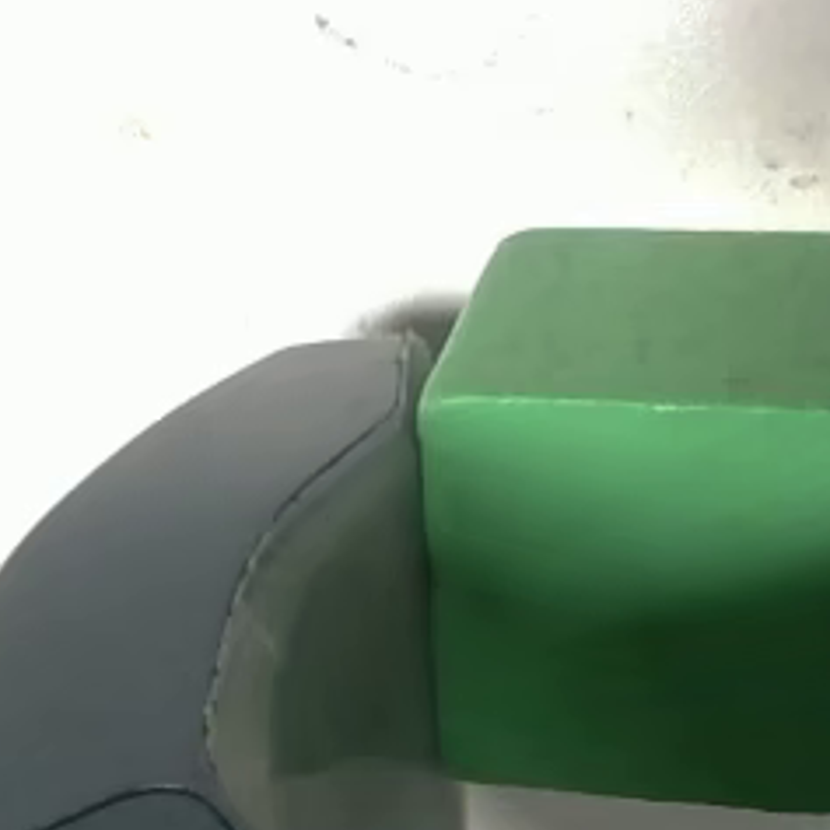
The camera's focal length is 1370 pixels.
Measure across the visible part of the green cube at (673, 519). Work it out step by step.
Actual size ≈ 5.3 cm
Opposite edges: (666, 797), (681, 233)
Size in pixels = √((681 - 666)² + (797 - 233)²) = 564 px
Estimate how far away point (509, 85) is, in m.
0.14
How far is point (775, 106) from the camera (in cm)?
13.0
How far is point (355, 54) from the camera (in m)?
0.14
